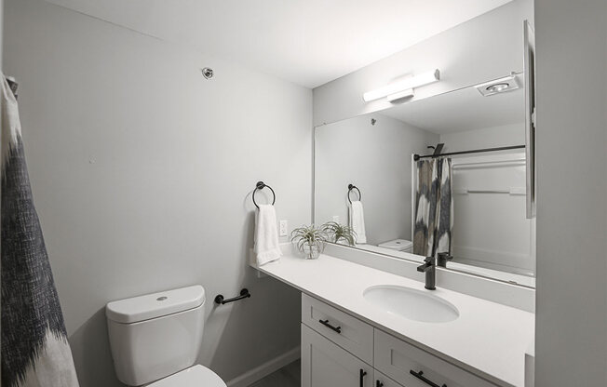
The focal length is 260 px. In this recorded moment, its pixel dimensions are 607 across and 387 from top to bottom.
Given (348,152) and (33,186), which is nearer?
(33,186)

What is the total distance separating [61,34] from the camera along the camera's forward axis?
128cm

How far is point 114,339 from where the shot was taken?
1283mm

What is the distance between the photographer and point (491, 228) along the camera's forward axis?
4.38 ft

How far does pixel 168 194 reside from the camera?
62.1 inches

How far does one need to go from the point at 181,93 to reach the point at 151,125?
27cm

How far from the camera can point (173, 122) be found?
1592 mm

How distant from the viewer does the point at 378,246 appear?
5.95 ft

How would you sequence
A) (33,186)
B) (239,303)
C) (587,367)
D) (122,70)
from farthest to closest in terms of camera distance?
(239,303), (122,70), (33,186), (587,367)

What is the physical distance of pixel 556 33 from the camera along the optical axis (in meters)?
0.61

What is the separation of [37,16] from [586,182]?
6.93 ft

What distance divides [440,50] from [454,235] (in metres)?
1.04

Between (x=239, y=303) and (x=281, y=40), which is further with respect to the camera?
(x=239, y=303)

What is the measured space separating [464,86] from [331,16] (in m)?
0.79

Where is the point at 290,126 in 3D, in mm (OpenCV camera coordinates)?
(-103, -551, 2150)

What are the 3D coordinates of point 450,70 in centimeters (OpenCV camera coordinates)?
(80, -68, 145)

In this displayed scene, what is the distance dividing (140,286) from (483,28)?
2.27 m

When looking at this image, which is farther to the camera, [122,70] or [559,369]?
[122,70]

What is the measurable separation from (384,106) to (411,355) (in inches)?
56.2

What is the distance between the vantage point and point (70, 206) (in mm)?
1297

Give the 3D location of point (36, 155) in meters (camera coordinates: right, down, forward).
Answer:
(-1.24, -0.18, 1.22)

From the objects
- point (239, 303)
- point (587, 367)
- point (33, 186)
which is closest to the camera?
point (587, 367)

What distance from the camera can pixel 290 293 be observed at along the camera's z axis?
2.15 metres
